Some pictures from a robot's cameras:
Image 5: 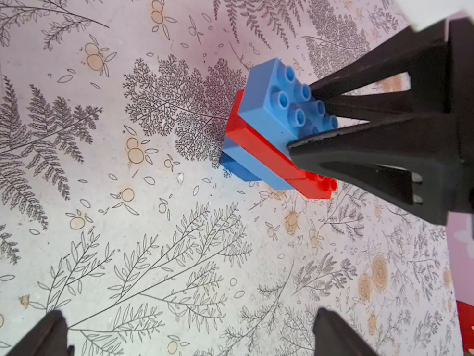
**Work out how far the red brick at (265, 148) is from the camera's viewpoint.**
7.5 in from the camera.

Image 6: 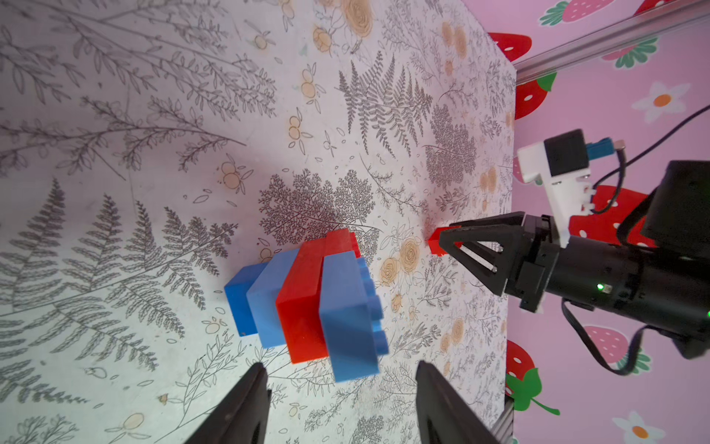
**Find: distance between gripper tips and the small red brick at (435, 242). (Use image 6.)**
I'd put it at 10.0 in.

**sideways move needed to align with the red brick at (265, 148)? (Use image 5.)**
Best guess: 1.6 in to the right.

